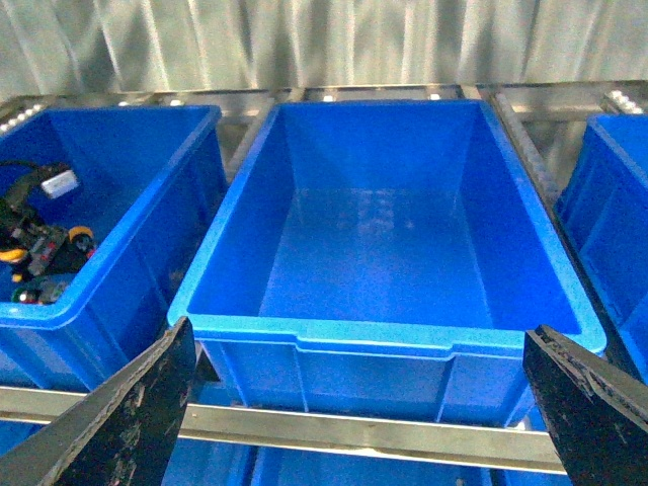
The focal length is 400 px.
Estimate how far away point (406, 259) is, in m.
0.63
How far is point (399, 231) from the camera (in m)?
0.69
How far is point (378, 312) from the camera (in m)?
0.55
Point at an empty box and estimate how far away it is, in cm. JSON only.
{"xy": [456, 339], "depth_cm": 30.7}
